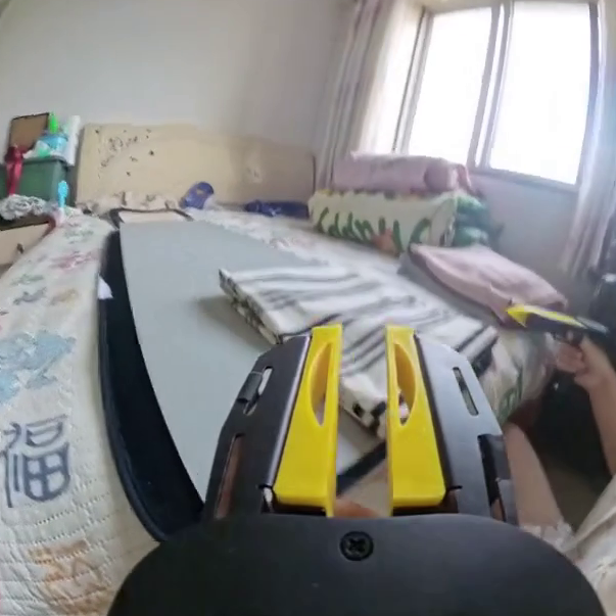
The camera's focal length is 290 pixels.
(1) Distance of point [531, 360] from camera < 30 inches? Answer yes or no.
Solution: yes
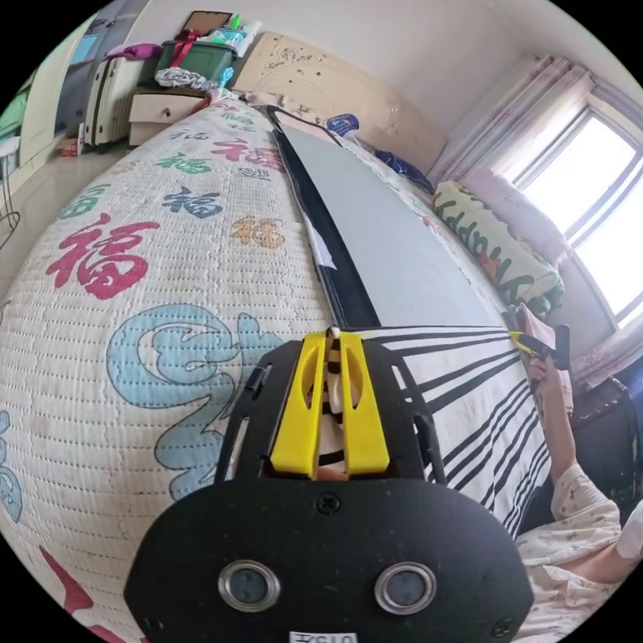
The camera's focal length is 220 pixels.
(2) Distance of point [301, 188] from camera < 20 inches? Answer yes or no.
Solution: yes
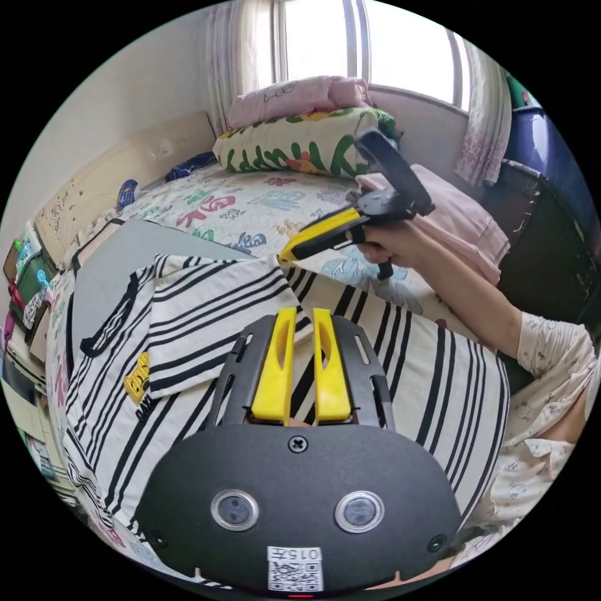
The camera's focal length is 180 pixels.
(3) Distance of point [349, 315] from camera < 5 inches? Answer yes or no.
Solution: no
